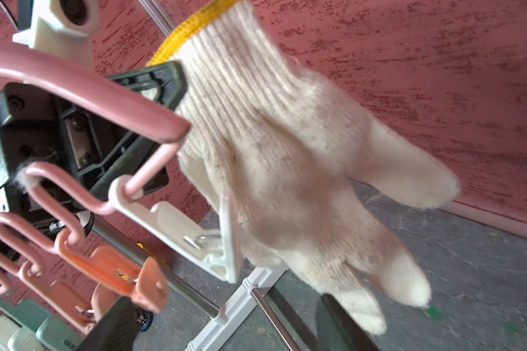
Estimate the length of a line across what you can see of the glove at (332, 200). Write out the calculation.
True size ≈ 19.0 cm
Edges: (158, 50), (429, 284)
Size in pixels = √((429 − 158)² + (284 − 50)²) = 358 px
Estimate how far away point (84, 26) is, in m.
0.189
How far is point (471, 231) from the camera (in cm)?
42.9
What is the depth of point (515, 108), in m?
0.298
